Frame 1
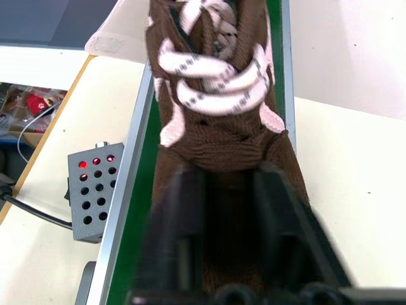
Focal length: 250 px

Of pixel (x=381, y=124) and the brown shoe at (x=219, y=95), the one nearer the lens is the brown shoe at (x=219, y=95).
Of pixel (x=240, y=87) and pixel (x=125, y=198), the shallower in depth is pixel (x=240, y=87).
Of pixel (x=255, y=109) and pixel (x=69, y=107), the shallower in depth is pixel (x=255, y=109).
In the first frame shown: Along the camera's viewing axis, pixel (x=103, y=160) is twenty centimetres out.
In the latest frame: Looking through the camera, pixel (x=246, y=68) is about eight centimetres away.
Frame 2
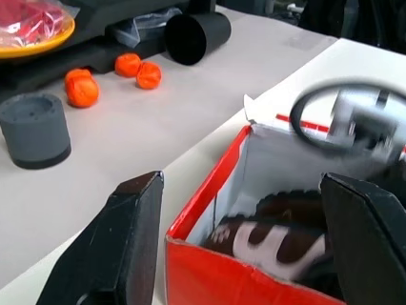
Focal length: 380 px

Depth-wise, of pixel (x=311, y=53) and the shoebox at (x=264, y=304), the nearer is the shoebox at (x=264, y=304).
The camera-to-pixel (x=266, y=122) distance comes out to thirty-one centimetres.
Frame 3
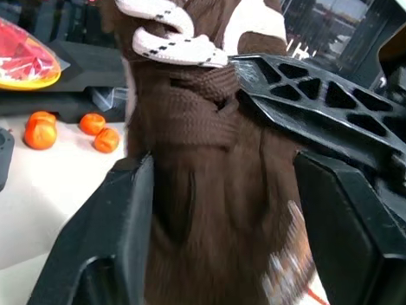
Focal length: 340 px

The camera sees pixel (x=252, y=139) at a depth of eleven centimetres.
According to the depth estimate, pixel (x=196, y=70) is ten centimetres from the camera.
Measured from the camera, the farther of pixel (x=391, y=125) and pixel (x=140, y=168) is pixel (x=391, y=125).
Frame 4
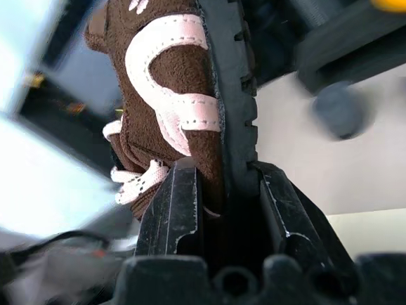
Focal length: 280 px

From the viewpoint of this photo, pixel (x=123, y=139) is thirteen centimetres away.
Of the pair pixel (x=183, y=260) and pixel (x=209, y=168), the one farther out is pixel (x=209, y=168).
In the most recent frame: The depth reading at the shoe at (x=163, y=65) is nine centimetres.
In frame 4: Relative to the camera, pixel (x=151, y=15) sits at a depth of nine centimetres.
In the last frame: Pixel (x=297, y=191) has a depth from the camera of seven centimetres.
